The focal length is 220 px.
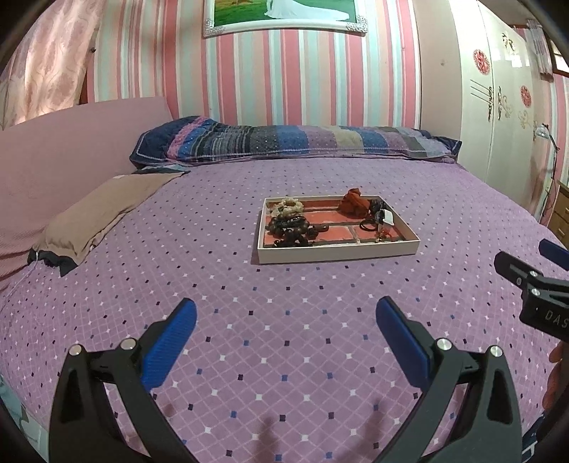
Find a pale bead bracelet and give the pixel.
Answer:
(290,206)

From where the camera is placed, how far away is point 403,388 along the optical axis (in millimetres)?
184

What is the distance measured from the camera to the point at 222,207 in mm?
634

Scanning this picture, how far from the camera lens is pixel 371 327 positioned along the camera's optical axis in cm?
27.1

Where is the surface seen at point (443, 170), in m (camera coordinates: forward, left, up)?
(1.015, -0.948, 0.377)

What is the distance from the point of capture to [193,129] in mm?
1291

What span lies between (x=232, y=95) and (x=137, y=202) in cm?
131.2

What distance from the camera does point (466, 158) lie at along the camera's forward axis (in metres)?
1.143

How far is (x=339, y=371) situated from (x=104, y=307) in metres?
0.405

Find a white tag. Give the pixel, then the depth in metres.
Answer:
[387, 217], 0.458 metres

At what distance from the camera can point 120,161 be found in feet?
3.200

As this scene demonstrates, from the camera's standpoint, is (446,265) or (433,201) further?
(433,201)

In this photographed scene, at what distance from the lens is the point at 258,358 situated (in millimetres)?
241

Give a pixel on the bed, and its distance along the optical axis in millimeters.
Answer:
(284, 338), 265 millimeters

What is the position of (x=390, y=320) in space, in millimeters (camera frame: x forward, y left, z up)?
(92, -52, -42)

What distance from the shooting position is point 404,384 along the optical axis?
18.8 centimetres

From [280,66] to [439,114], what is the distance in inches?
53.13

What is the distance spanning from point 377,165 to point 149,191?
3.574 feet

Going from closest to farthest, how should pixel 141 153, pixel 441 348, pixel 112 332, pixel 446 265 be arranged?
pixel 441 348
pixel 112 332
pixel 446 265
pixel 141 153

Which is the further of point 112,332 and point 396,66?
point 396,66

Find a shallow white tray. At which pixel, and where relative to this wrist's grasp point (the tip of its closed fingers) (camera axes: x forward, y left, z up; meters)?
(338,255), offset (0.267, -0.099, -0.006)
